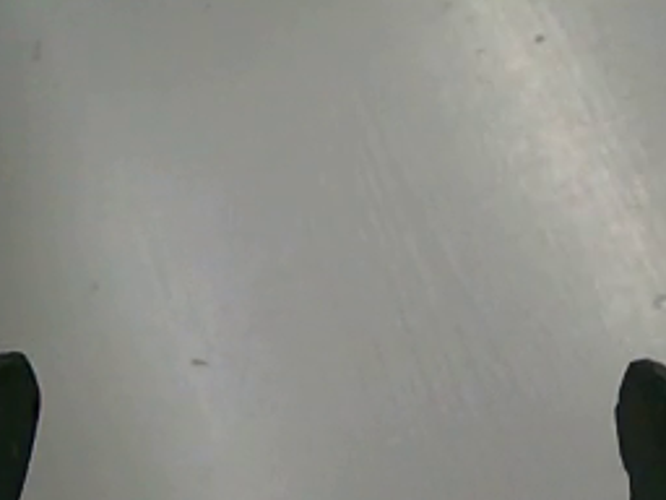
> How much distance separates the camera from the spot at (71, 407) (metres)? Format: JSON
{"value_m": 0.417}
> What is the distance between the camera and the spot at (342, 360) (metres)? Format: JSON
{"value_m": 0.381}
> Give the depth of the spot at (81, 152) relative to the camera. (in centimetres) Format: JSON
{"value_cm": 43.9}
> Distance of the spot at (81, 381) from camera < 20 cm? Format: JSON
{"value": false}
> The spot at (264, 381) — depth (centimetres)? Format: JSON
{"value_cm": 39.0}
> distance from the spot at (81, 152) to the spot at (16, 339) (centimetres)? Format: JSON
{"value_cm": 8.4}
